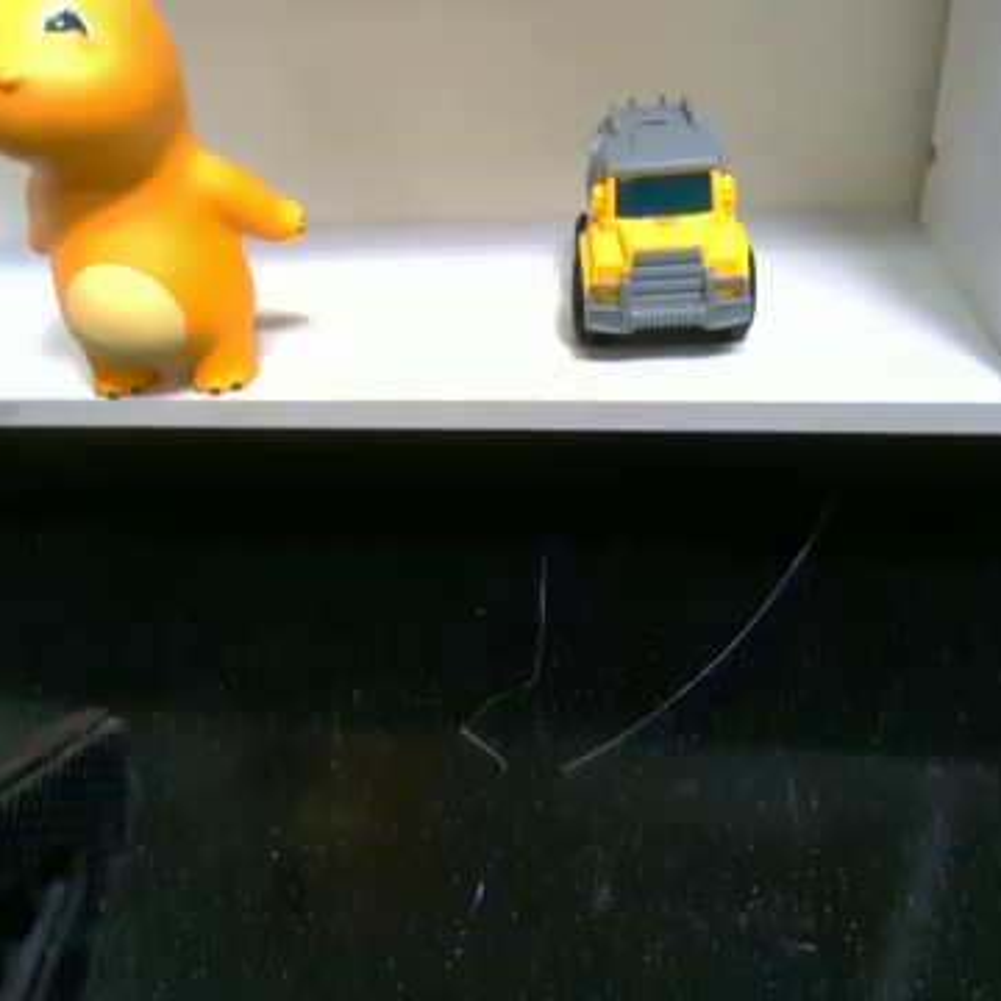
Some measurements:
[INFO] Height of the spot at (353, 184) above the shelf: 19 mm
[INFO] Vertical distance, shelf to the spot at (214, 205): 64 mm
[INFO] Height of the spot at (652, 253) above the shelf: 39 mm
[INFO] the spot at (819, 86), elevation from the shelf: 55 mm
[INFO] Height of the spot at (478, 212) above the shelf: 0 mm
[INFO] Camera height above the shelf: 151 mm
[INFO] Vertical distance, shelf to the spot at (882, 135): 33 mm
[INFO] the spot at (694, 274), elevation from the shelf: 32 mm
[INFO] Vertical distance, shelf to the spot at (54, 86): 109 mm
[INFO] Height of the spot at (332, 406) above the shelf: 0 mm
